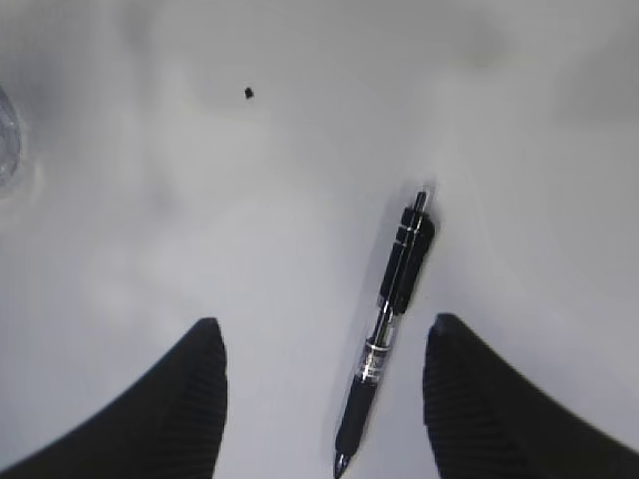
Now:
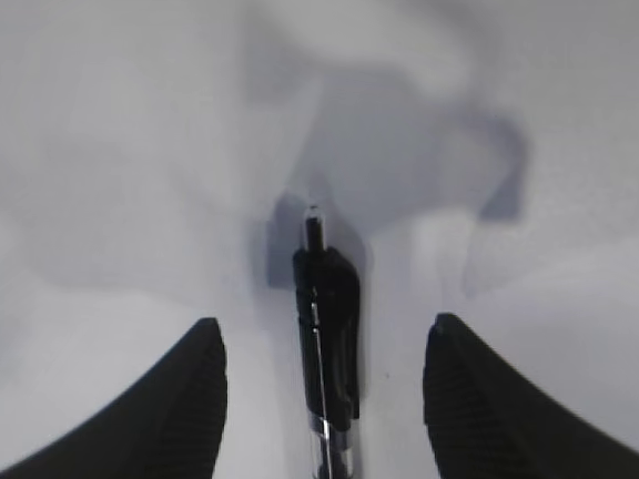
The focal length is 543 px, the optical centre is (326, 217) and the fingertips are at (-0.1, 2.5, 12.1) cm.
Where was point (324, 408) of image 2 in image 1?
[389, 295]
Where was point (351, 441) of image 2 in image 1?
[395, 324]
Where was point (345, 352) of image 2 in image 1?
[411, 270]
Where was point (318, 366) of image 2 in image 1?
[396, 269]
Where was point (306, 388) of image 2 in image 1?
[383, 280]
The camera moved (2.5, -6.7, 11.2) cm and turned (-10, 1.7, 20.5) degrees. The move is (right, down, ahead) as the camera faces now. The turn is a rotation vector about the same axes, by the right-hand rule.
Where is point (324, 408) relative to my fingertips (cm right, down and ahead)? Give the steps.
Match in image 1: (389, 295)
Lens distortion: small
With the camera's turn undone = (389, 295) rotated by (10, -1.7, -20.5) degrees = (379, 178)
Disparity in y = 178 − 408 = -230 px
Pixels from centre = 178 − 217 = -39 px
Depth = (focal length × move down − pixels from centre × move ahead) / disparity = (543 × (-6.7) − (-39) × 11.2) / (-230) = (-3638.1 − (-436.8)) / (-230) = -3201.3 / (-230) = 13.9 cm
Right of the camera = (x − centre x) × depth / focal length = (324 − 326) × 13.9 / 543 = -0.1 cm
Down from the camera = (y − centre y) × depth / focal length = (408 − 217) × 13.9 / 543 = 4.9 cm
From the fingertips = (right, down, depth) − fingertips = (-0.1, 4.9, 13.9) − (-0.1, 2.5, 12.1) = (0.0, 2.4, 1.8) cm
Between the fingers? no
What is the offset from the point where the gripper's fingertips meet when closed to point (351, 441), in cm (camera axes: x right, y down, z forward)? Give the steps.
Match in image 1: (395, 324)
Lens distortion: small
With the camera's turn undone = (395, 324) rotated by (10, -1.7, -20.5) degrees = (394, 202)
Disparity in y = 202 − 441 = -239 px
Pixels from centre = 202 − 217 = -15 px
Depth = (focal length × move down − pixels from centre × move ahead) / disparity = (543 × (-6.7) − (-15) × 11.2) / (-239) = (-3638.1 − (-168)) / (-239) = -3470.1 / (-239) = 14.5 cm
Right of the camera = (x − centre x) × depth / focal length = (351 − 326) × 14.5 / 543 = 0.7 cm
Down from the camera = (y − centre y) × depth / focal length = (441 − 217) × 14.5 / 543 = 6.0 cm
From the fingertips = (right, down, depth) − fingertips = (0.7, 6.0, 14.5) − (-0.1, 2.5, 12.1) = (0.8, 3.5, 2.4) cm
Between the fingers? no
